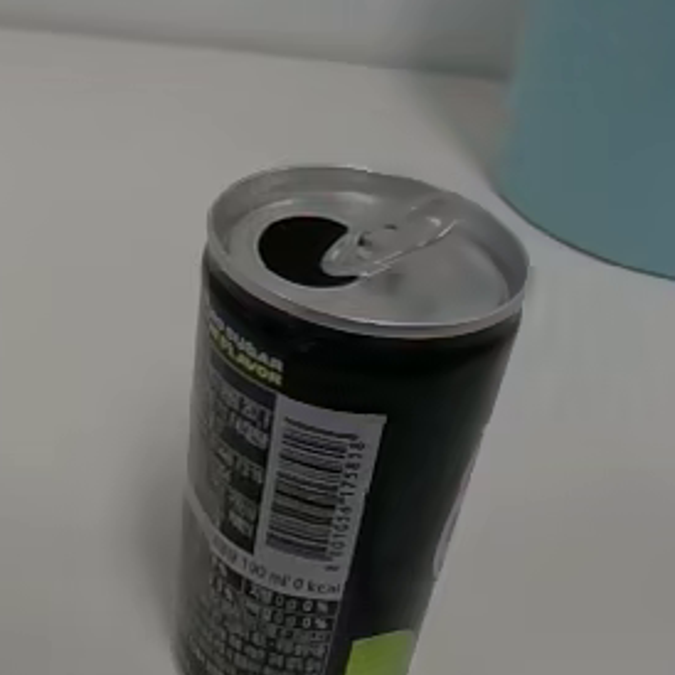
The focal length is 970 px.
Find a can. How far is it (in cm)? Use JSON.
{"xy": [351, 370], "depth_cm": 14.0}
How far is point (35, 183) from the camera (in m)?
0.375
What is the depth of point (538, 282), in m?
0.368
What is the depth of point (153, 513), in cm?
24.6
